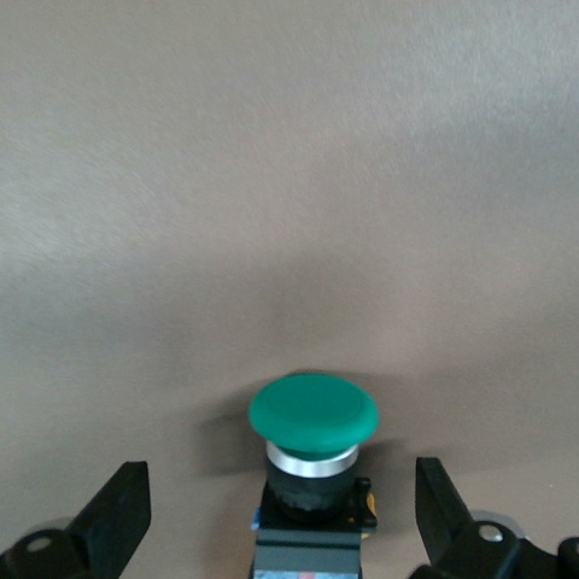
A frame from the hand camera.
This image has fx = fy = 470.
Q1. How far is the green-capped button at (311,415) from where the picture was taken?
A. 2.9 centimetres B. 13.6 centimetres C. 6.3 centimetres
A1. B. 13.6 centimetres

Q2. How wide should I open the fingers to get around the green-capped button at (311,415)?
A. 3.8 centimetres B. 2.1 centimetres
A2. A. 3.8 centimetres

